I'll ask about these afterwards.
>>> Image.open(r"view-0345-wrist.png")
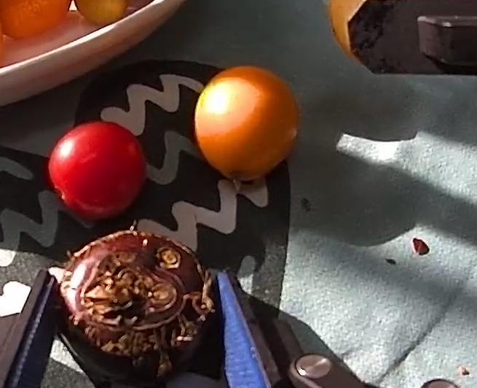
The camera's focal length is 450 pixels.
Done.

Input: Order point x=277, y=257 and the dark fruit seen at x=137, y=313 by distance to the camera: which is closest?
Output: dark fruit seen at x=137, y=313
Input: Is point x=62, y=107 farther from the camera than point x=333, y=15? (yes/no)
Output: yes
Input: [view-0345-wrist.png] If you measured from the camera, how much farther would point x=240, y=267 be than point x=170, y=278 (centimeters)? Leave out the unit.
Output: 2.5
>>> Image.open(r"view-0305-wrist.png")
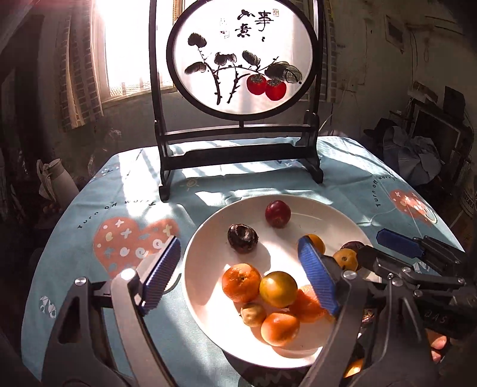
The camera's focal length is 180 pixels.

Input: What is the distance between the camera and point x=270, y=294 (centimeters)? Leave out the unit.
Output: 15.3
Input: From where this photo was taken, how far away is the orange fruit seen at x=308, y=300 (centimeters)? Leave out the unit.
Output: 15.1
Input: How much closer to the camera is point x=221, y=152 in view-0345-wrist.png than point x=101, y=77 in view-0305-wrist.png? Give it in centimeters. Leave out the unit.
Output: 54.8
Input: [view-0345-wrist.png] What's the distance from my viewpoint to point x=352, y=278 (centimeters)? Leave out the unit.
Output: 14.0
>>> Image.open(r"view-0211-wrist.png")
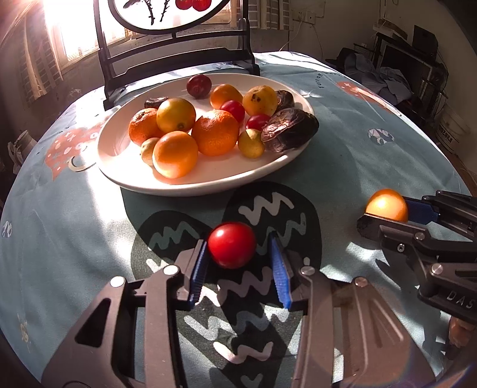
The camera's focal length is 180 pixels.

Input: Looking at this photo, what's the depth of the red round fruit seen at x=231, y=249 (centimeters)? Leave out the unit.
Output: 10.0
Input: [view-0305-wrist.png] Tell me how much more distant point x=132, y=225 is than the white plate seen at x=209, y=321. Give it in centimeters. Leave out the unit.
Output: 12.6
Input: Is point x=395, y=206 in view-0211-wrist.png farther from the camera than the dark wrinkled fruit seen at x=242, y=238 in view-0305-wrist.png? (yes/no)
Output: no
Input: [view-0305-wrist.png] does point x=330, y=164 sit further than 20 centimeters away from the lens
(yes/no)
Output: yes
